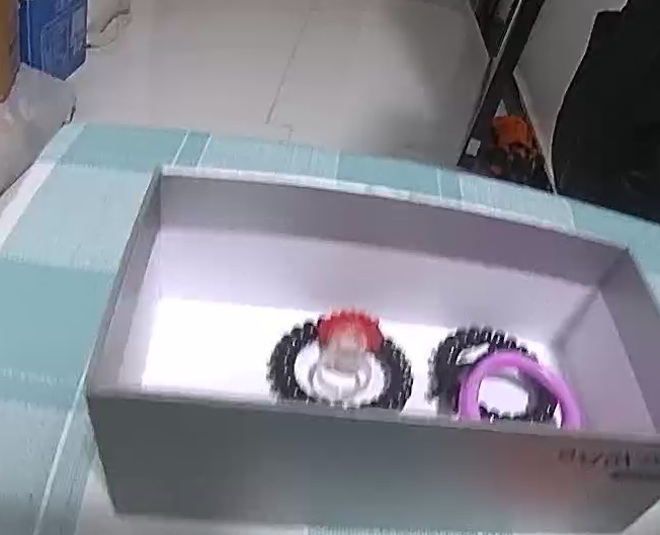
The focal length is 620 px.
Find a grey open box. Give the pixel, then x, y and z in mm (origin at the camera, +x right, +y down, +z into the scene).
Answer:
(392, 473), at (16, 55, 159)

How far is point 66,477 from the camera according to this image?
180mm

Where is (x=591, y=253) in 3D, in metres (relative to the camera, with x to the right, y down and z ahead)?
(0.101, -0.009, 0.230)

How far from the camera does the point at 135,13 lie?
1.592 m

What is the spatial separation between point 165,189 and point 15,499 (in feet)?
0.370

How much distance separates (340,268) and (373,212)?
0.027 meters

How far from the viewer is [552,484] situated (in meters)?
0.167

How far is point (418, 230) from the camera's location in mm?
226

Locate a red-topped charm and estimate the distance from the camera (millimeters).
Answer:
(348,332), 226 millimeters

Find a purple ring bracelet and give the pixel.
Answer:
(518,392)

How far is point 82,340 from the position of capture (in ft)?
0.732

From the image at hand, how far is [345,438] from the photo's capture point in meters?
0.148

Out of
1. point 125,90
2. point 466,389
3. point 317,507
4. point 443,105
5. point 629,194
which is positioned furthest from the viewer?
point 443,105

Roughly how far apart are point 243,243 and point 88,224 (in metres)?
0.092

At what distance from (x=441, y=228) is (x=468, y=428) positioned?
3.77 inches

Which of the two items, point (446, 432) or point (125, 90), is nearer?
point (446, 432)

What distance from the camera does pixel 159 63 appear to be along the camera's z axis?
1.364m

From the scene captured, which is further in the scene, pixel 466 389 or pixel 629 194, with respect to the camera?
pixel 629 194

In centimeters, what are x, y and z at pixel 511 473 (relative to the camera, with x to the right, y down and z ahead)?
(5.1, 5.7, 16.2)

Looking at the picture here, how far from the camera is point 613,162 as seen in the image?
544 millimetres
